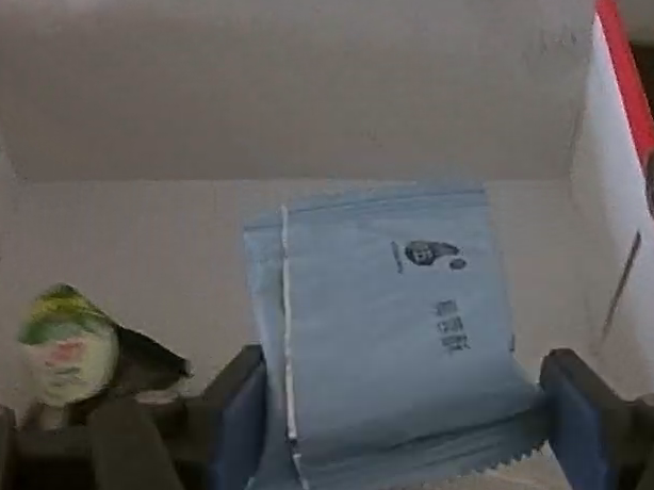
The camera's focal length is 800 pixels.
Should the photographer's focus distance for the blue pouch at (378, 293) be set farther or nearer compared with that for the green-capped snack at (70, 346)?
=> nearer
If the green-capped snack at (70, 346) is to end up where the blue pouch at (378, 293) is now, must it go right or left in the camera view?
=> right
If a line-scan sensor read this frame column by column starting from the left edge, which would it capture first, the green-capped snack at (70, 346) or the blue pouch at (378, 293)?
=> the green-capped snack
